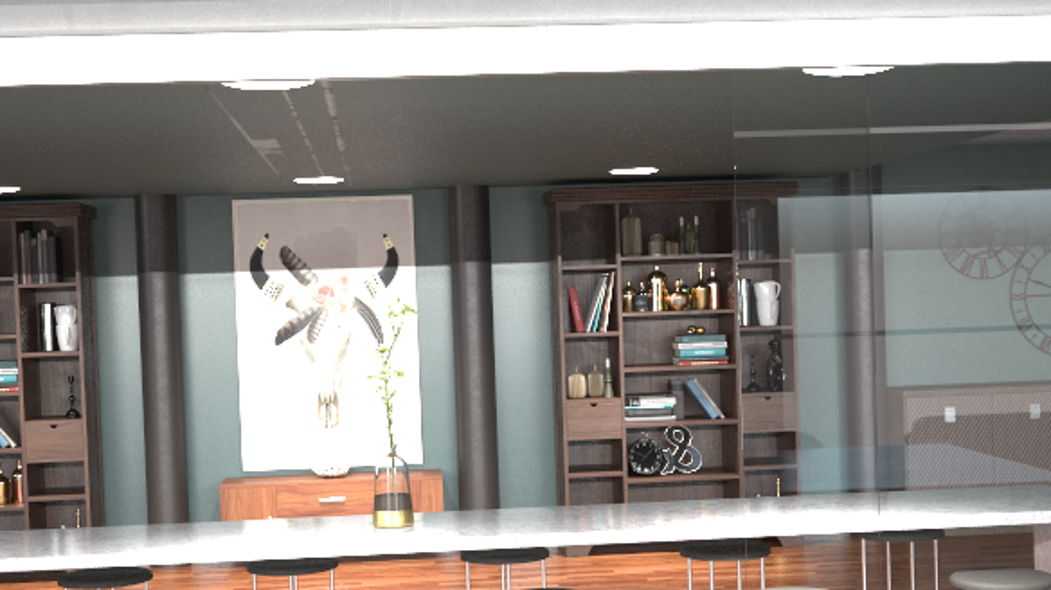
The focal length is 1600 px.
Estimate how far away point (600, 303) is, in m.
8.719
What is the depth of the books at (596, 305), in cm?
876.7
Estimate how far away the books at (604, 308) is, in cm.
876.6
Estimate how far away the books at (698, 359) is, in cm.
883.1
